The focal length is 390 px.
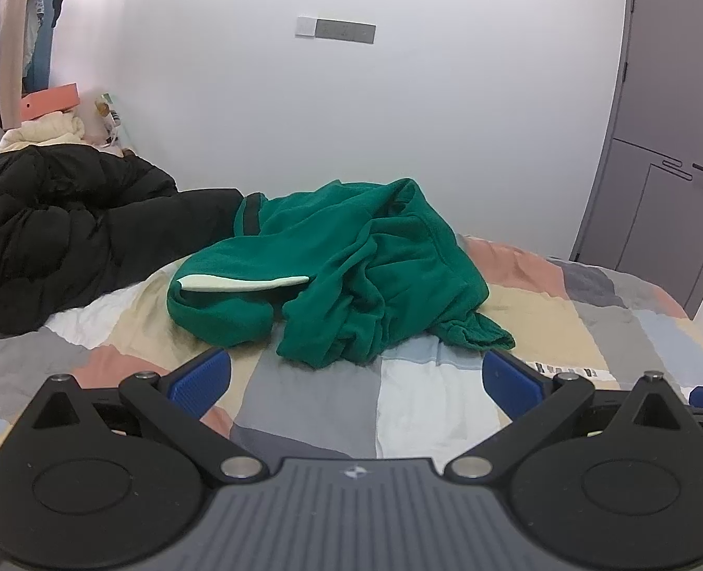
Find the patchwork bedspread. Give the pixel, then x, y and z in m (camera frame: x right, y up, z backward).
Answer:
[431,403], at (0.101, -0.152, -0.482)

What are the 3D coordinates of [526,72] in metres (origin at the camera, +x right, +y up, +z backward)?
(0.859, 1.043, -1.594)

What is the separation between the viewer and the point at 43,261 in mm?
470

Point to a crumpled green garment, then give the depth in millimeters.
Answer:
[354,272], 588 millimeters

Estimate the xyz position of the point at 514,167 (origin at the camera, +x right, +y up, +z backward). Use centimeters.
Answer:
(82.8, 59.7, -181.7)

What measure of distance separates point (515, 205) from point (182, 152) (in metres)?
1.726

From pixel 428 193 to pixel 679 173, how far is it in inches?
48.50

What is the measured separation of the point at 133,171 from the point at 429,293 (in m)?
0.724

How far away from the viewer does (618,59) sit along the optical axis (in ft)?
4.952

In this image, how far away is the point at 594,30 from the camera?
1.449 meters

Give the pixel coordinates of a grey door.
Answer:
[688,115]

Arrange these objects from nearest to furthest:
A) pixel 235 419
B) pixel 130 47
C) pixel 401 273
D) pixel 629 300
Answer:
pixel 235 419 → pixel 401 273 → pixel 629 300 → pixel 130 47

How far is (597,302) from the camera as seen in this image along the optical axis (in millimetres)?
744

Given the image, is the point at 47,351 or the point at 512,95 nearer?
the point at 47,351

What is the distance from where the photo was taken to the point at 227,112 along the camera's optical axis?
167.8 centimetres

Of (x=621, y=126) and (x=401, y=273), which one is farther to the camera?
(x=621, y=126)

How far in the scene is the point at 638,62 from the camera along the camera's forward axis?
137.3 centimetres

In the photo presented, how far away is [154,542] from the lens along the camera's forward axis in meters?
0.040

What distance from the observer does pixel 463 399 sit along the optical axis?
0.492m

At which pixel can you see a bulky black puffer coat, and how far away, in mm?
[45, 236], 474 mm

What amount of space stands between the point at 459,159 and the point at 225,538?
195.4 cm
